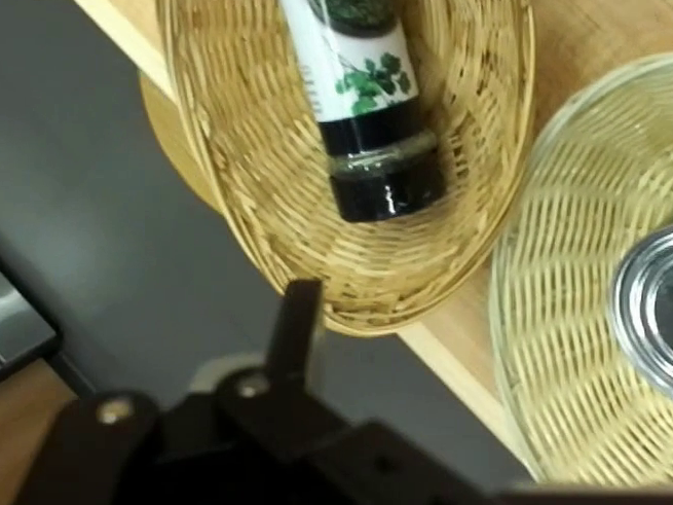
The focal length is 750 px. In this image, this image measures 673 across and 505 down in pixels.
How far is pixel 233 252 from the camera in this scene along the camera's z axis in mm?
1949

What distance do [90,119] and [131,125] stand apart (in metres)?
0.145

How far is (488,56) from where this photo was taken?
0.311 metres

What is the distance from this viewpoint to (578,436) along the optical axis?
1.058ft

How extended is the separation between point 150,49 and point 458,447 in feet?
5.077

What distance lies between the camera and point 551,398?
32.0 centimetres

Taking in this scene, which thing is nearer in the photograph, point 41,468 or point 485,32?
point 41,468

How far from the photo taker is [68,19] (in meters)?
1.915

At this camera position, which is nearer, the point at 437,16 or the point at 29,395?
the point at 437,16

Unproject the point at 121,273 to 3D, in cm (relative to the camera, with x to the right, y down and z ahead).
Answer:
(-61.4, 5.8, 222.9)

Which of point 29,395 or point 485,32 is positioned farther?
point 29,395

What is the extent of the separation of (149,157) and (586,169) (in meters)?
1.791

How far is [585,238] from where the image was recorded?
0.299m

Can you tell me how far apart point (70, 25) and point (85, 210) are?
0.526 meters

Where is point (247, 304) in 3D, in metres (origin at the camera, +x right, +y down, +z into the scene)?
(-0.231, 0.136, 1.999)

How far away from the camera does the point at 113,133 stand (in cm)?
200.1

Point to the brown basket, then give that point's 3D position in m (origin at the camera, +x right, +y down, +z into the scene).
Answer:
(223,43), at (-0.051, -0.096, 0.348)

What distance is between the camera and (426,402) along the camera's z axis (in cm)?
180.7

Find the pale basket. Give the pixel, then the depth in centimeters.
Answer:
[572,278], 30.4 centimeters
